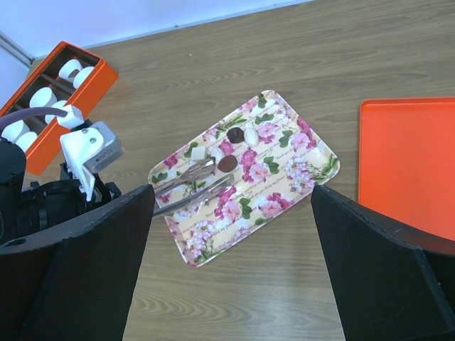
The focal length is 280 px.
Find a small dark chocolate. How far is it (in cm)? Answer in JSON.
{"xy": [228, 163], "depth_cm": 49.9}
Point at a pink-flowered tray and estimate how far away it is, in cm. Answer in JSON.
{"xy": [277, 172], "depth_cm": 47.1}
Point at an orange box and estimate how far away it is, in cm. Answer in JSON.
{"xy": [84, 97], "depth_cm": 65.3}
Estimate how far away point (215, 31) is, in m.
0.657
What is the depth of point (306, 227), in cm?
42.7
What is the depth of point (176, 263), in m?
0.468
